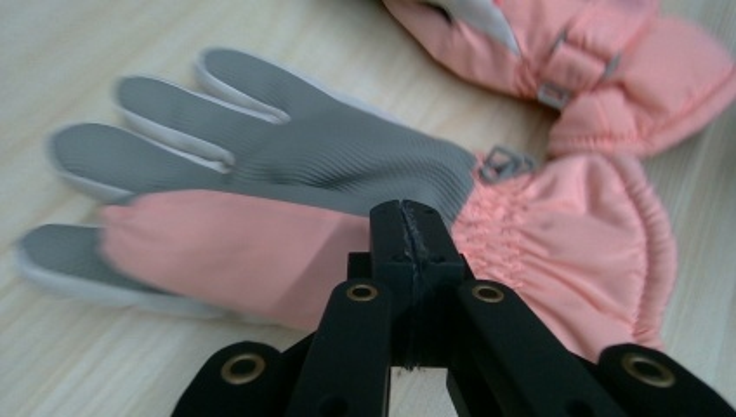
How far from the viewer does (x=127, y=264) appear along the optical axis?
0.398 feet

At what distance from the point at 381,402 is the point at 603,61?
161mm

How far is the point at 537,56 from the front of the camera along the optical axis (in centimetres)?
16.1

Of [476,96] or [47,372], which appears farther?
[476,96]

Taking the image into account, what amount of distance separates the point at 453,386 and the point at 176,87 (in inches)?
6.74

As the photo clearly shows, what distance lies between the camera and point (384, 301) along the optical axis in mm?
71

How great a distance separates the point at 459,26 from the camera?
6.81 inches

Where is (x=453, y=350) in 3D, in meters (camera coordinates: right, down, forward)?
(0.018, 0.029, 0.077)

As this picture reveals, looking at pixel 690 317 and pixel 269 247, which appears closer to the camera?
pixel 269 247

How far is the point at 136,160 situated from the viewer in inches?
6.09

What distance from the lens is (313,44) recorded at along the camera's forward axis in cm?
20.0

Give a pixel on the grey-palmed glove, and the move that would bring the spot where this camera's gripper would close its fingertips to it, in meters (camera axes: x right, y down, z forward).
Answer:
[285, 200], offset (-0.038, -0.010, 0.015)

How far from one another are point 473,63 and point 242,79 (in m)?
0.109

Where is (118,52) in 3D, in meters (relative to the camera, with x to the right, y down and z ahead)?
(-0.125, -0.078, 0.188)

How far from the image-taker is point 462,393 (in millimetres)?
72

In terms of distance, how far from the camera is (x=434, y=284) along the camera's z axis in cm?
8.0

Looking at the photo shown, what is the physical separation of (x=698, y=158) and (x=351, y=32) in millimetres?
192

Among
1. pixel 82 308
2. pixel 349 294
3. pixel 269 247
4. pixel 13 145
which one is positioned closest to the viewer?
pixel 349 294
